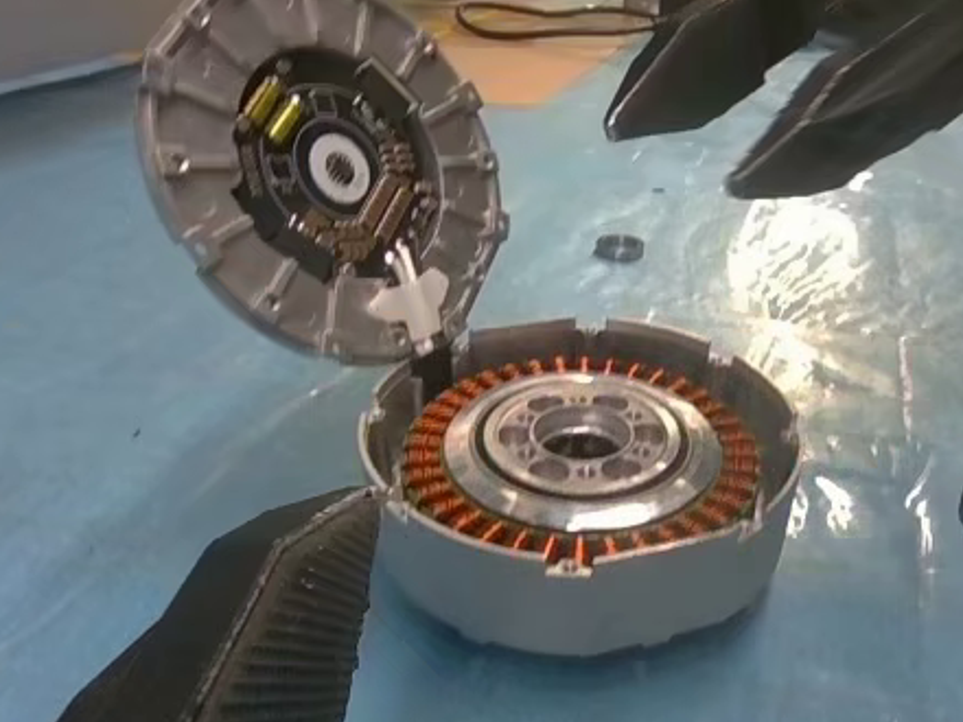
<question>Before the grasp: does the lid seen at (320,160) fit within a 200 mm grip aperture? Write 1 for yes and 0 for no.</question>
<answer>1</answer>
